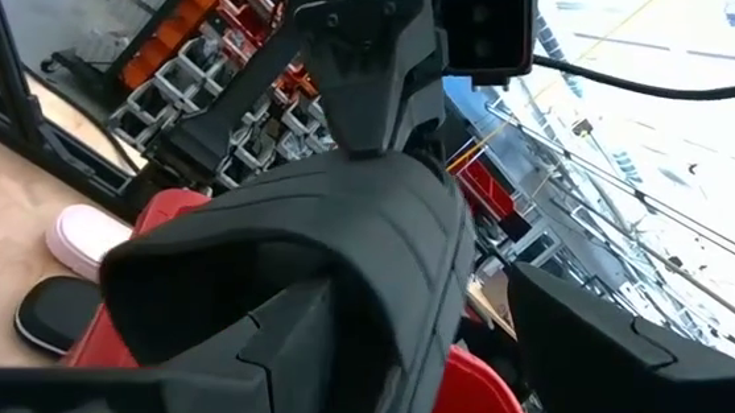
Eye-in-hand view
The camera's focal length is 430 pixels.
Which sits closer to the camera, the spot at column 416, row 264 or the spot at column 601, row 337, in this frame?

spot at column 601, row 337

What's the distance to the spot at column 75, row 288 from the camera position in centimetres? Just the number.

41.8

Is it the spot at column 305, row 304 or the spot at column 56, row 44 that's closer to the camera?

spot at column 305, row 304

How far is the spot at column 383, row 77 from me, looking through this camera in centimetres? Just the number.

17.4

